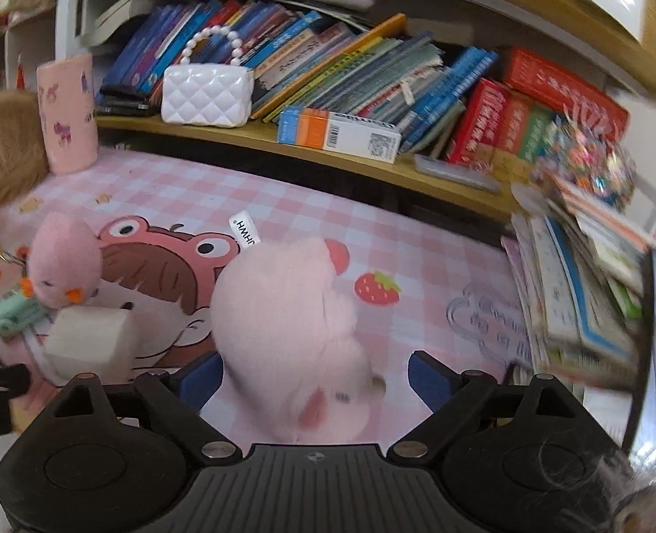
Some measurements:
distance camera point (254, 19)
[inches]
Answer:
14 in
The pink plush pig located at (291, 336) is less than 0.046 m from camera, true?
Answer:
no
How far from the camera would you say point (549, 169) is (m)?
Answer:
0.33 m
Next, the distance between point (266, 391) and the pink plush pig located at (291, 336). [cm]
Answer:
2 cm
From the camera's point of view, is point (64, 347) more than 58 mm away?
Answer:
yes
